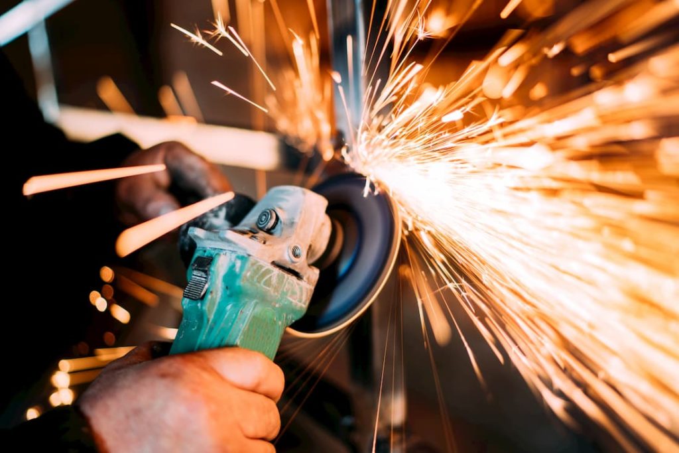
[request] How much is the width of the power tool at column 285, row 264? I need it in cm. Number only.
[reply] 10.9
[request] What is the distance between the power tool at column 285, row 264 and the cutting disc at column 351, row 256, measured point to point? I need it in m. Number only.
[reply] 0.070
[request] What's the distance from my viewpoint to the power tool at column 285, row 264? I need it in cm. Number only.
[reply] 29.7
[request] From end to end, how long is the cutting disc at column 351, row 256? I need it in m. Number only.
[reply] 0.123
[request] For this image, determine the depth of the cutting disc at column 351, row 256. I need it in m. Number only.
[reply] 0.350
